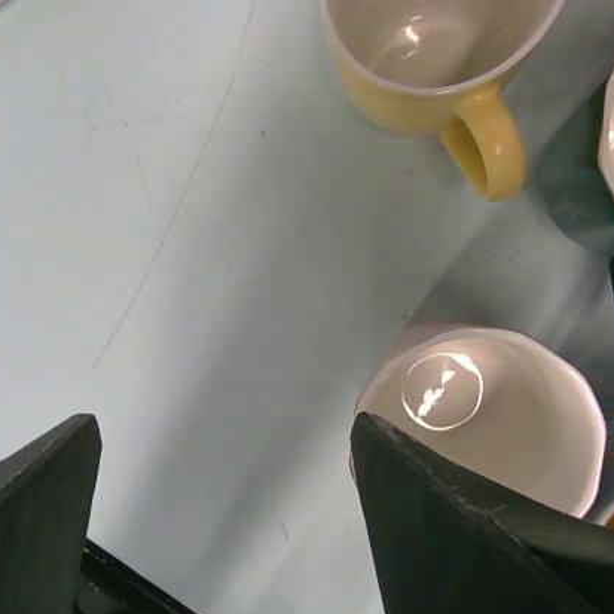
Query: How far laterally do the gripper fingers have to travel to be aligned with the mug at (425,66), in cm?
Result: Right 9.7 cm.
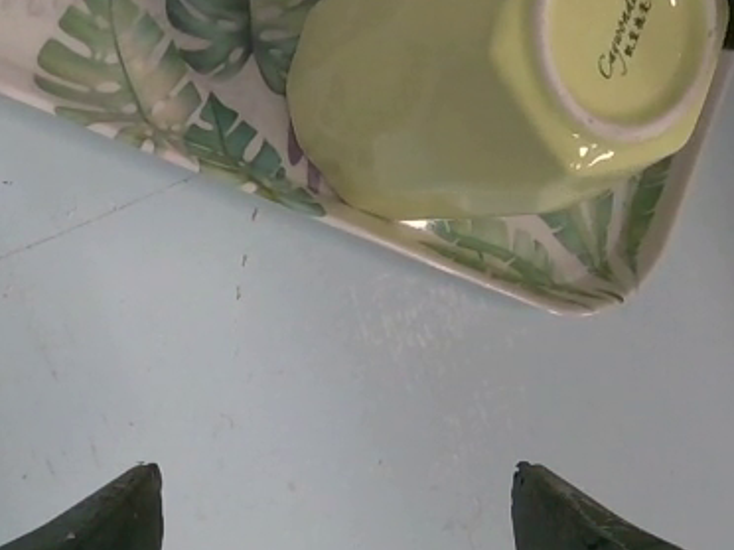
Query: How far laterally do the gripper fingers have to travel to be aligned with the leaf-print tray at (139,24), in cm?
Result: Left 6.0 cm.
